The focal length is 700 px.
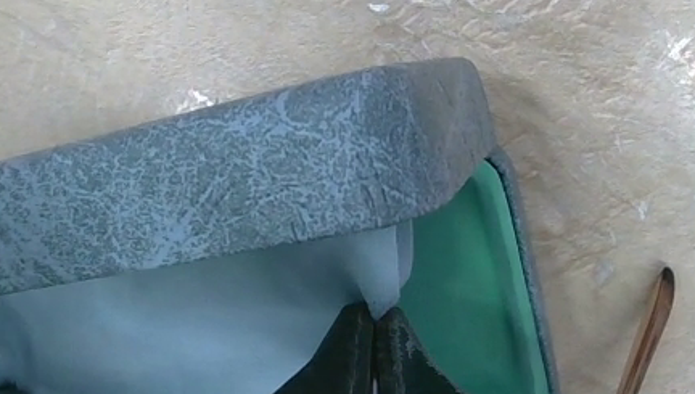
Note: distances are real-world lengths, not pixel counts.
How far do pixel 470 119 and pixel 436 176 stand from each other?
1.14 inches

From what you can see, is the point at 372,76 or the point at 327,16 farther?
the point at 327,16

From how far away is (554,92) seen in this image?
5.79 inches

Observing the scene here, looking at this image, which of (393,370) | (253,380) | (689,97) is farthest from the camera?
(253,380)

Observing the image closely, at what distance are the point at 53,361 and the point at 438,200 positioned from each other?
13.8 centimetres

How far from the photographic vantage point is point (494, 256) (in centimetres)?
14.3

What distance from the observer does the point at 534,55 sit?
0.147m

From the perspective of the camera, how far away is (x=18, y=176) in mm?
89

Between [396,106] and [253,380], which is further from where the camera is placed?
[253,380]

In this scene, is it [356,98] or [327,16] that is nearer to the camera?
[356,98]

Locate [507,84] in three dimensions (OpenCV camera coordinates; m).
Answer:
(0.034, -0.024, 0.149)

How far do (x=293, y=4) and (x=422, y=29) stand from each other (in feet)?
0.099

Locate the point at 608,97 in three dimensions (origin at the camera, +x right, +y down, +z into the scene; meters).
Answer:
(0.055, -0.021, 0.144)

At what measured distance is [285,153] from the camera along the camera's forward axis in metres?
0.077

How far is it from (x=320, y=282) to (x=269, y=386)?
0.035 metres

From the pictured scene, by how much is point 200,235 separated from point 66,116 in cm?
11.9

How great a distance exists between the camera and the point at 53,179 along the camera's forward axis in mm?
87

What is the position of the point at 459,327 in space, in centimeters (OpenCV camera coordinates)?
(2.5, 2.9, 15.4)

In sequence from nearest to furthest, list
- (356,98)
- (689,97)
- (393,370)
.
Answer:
(356,98) < (393,370) < (689,97)

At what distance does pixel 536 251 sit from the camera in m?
0.155

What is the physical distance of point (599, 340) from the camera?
0.155 m

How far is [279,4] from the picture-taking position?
161 millimetres
